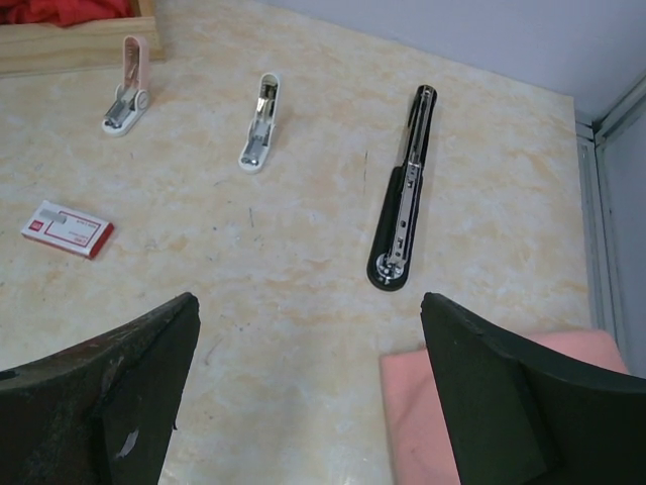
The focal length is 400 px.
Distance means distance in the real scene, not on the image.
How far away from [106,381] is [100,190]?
0.381 m

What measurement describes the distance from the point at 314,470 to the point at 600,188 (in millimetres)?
524

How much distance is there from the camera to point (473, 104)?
552 mm

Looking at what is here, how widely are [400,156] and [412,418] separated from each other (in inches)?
11.81

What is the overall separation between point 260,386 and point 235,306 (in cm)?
7.5

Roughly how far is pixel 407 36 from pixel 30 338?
59.9cm

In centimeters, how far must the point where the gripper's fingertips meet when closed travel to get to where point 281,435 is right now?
21.9

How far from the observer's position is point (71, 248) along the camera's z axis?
1.177 ft

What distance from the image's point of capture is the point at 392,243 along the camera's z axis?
39.2cm

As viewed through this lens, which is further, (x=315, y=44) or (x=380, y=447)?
(x=315, y=44)

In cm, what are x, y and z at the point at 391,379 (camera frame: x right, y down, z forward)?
(5.9, 11.6, 34.2)

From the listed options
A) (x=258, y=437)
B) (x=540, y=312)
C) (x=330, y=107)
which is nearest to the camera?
(x=258, y=437)

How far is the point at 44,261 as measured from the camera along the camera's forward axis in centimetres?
36.1

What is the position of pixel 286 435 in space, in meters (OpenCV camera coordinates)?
(-0.030, 0.154, 0.319)

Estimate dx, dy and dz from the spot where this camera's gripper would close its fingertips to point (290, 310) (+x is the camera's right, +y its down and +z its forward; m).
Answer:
(-0.027, 0.040, 0.222)

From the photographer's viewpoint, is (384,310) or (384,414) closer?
(384,414)

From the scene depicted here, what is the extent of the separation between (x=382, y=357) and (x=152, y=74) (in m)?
0.437

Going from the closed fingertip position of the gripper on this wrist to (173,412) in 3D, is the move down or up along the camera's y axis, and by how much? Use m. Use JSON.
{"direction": "down", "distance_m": 0.031}

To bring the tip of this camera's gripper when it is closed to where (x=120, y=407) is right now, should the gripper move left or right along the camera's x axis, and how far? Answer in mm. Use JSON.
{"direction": "left", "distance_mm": 41}

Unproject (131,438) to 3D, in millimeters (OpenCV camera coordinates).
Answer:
(-45, 46, 93)

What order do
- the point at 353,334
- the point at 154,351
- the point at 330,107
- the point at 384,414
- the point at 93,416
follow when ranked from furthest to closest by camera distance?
the point at 330,107, the point at 353,334, the point at 384,414, the point at 154,351, the point at 93,416

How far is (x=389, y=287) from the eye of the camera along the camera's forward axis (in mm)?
389

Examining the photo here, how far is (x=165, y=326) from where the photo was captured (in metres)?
0.113

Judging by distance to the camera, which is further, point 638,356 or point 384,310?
point 638,356

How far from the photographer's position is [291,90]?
0.514 m

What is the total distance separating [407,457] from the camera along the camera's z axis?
310 millimetres

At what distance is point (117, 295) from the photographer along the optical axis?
355 mm
